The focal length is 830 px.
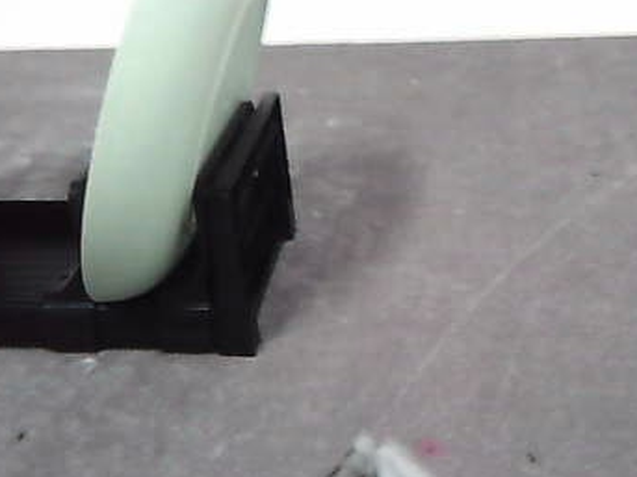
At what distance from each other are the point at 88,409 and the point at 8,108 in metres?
0.39

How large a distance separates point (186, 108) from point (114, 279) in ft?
0.26

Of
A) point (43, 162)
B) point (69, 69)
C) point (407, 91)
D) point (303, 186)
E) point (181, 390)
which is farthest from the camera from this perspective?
point (69, 69)

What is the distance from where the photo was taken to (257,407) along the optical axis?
0.33 m

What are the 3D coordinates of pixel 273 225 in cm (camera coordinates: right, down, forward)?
(-2.2, -0.6, 42.8)

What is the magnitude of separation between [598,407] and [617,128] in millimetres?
284

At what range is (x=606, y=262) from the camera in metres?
0.40

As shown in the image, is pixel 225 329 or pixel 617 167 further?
pixel 617 167

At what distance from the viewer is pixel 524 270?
40.6 centimetres

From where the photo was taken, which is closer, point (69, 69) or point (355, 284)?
point (355, 284)

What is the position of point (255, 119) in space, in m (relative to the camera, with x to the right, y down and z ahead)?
(-0.029, -0.055, 0.395)

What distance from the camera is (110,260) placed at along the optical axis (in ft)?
1.05

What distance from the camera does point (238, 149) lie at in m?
0.36

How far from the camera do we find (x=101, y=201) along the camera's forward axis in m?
0.29

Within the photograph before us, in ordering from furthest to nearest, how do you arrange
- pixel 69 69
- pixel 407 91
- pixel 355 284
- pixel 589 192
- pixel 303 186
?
pixel 69 69 > pixel 407 91 > pixel 303 186 > pixel 589 192 > pixel 355 284

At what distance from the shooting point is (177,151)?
30.0 centimetres

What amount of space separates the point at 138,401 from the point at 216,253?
6.9 centimetres

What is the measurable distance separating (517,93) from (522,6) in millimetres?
144

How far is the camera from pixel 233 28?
12.48 inches

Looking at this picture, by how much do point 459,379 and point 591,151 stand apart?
0.24m

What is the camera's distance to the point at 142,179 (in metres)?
0.29

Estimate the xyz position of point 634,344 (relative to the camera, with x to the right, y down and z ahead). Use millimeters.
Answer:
(134, 45, 346)
